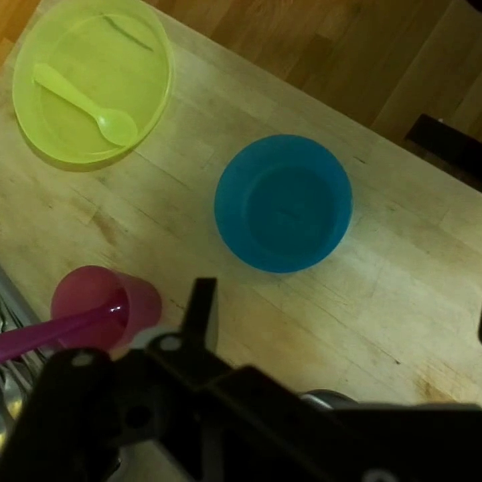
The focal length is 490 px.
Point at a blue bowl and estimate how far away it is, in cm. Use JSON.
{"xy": [284, 203], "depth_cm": 46.3}
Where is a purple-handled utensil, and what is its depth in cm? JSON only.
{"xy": [50, 337], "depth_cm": 40.6}
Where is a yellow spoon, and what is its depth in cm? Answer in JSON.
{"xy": [80, 100], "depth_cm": 52.2}
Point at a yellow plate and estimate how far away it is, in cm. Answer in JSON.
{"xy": [31, 127], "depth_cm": 53.1}
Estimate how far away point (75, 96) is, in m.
0.525
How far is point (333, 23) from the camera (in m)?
1.421
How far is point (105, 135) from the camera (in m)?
0.509
